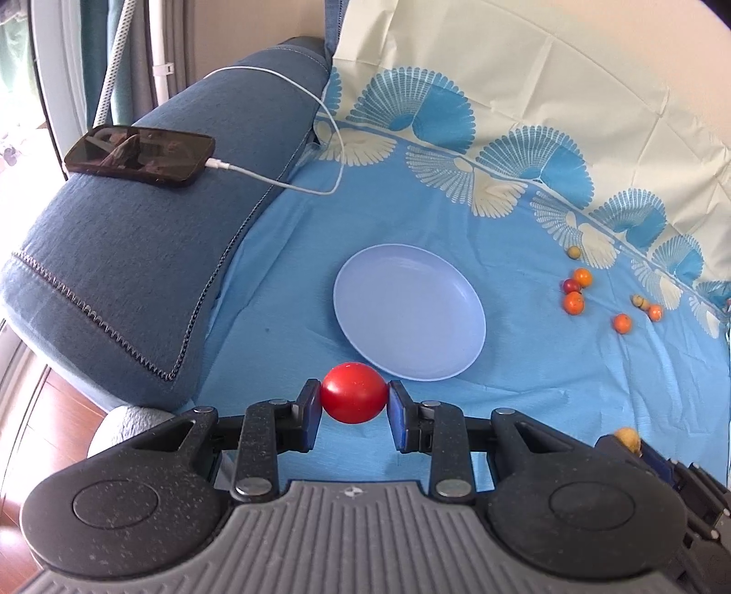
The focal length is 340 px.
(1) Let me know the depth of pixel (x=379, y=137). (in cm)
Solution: 62.9 centimetres
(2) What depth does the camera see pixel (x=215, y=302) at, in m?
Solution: 0.371 metres
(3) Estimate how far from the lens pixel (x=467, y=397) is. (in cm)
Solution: 36.8 centimetres
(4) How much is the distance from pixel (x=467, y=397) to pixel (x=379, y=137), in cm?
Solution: 52.4 centimetres
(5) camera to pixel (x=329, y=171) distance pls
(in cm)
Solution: 55.5 centimetres
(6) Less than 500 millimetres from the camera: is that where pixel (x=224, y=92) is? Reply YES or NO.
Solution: YES
